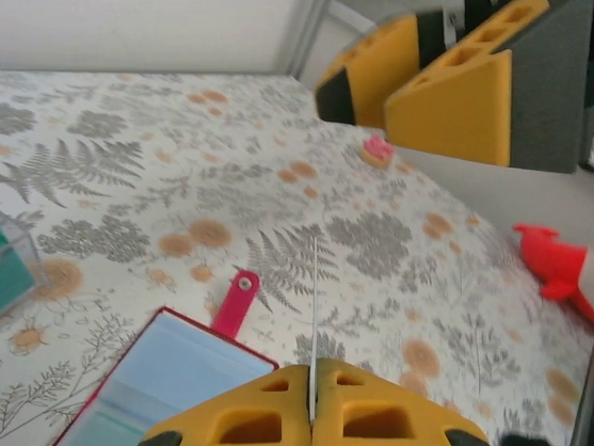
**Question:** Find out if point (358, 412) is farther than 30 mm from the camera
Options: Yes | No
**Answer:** Yes

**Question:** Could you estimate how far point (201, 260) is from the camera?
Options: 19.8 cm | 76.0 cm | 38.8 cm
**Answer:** 38.8 cm

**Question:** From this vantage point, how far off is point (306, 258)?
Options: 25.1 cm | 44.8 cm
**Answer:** 44.8 cm

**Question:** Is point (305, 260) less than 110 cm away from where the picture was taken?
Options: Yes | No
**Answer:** Yes

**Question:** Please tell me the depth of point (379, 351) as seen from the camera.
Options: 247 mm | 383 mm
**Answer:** 383 mm

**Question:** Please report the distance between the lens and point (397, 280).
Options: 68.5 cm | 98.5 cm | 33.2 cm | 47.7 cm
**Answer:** 47.7 cm

